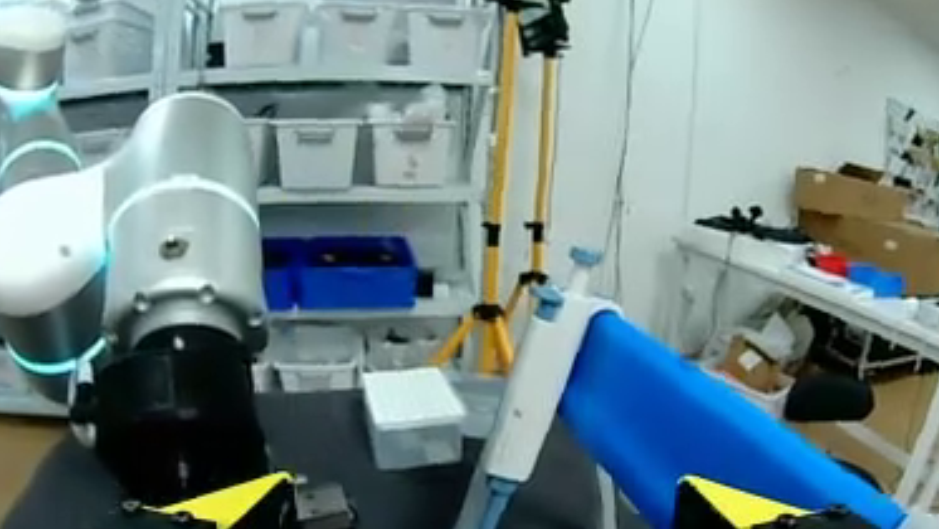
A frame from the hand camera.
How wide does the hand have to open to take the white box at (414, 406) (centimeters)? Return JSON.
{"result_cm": 10.9}

